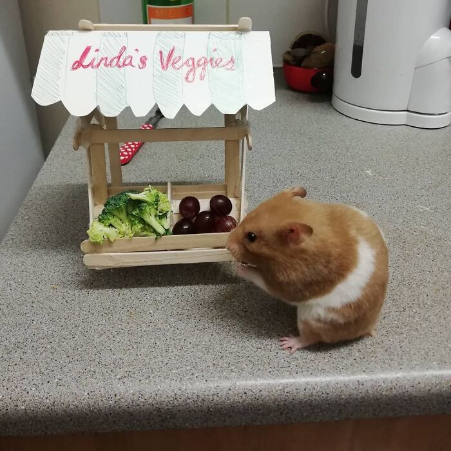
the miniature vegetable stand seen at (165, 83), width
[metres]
0.155
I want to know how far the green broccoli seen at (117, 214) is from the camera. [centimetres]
48.1
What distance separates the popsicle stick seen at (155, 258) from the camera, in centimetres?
47.0
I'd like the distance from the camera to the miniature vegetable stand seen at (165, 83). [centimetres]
45.7
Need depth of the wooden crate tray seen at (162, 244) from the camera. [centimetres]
47.4
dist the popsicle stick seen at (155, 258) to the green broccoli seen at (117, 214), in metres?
0.040
